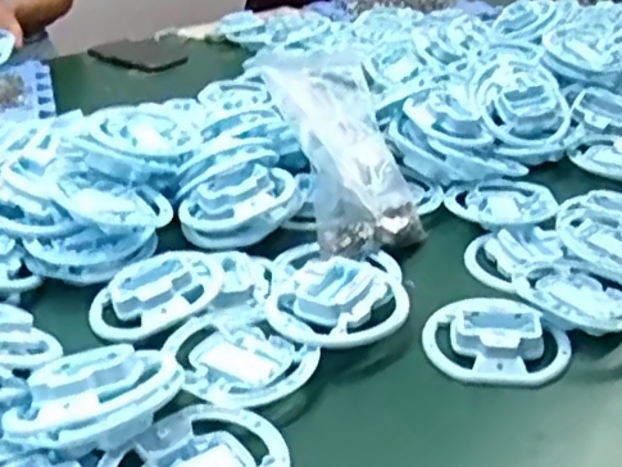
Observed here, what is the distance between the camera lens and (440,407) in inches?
20.39

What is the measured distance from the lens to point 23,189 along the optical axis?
0.684 metres

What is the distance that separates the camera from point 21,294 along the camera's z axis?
0.644 meters

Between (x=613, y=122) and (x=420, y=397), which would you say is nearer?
(x=420, y=397)

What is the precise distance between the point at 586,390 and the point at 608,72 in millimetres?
511

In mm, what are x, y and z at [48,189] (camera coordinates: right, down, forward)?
(-226, -38, 687)

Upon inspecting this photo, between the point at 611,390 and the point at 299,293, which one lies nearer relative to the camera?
the point at 611,390

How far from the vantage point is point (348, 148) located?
711 millimetres

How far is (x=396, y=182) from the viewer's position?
0.743 metres

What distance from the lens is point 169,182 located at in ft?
2.537

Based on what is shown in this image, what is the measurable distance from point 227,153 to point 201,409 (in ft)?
1.036

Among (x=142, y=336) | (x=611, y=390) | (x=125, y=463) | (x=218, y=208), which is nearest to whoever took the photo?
(x=125, y=463)

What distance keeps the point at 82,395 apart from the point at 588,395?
1.080 ft

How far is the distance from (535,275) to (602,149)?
28.4 centimetres

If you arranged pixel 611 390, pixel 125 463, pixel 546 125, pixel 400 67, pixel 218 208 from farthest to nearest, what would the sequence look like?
pixel 400 67, pixel 546 125, pixel 218 208, pixel 611 390, pixel 125 463

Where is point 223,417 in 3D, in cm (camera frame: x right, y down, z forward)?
(-5.4, 11.4, 48.9)

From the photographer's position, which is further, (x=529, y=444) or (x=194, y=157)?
(x=194, y=157)

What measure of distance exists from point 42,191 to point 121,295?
0.143 meters

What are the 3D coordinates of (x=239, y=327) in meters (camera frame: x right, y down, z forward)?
(-0.053, 0.070, 0.581)

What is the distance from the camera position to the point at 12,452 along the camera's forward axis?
464 mm

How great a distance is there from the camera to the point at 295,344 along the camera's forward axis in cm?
55.7

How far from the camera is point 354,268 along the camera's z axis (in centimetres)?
60.9

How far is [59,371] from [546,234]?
0.420m
